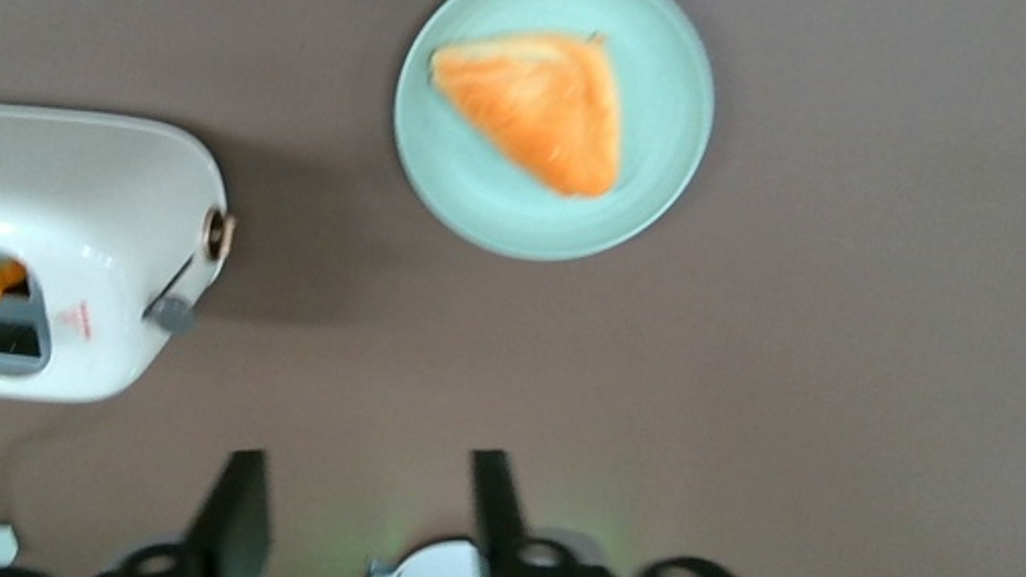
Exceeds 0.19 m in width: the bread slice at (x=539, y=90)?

nope

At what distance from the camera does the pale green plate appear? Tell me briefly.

Around 0.543 m.

